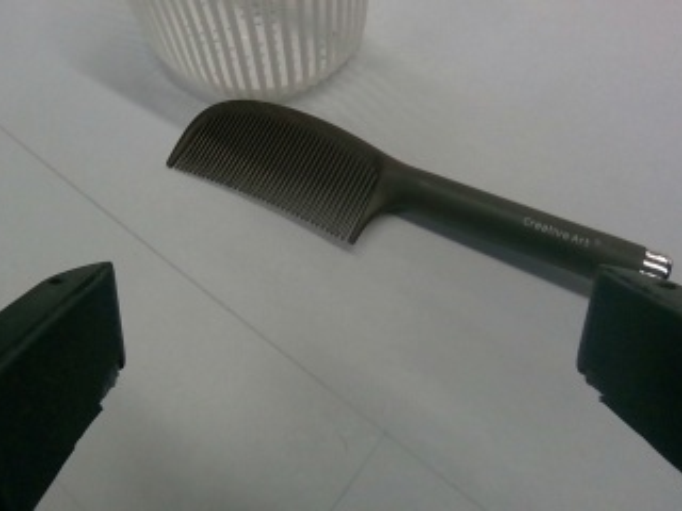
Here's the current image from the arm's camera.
The Euclidean distance from the white slatted basket @ x=250, y=39 to the black comb @ x=356, y=186 measures 3 inches.
The white slatted basket @ x=250, y=39 is at a depth of 8 inches.
The distance separating point x=58, y=135 and point x=126, y=394 is roughly 6 inches.
The camera sees the black comb @ x=356, y=186 at a depth of 8 inches.
From point x=403, y=241 to point x=623, y=211 it is 4 inches.
Measured from the camera, the farther of point x=56, y=133 and point x=126, y=394 is point x=56, y=133.
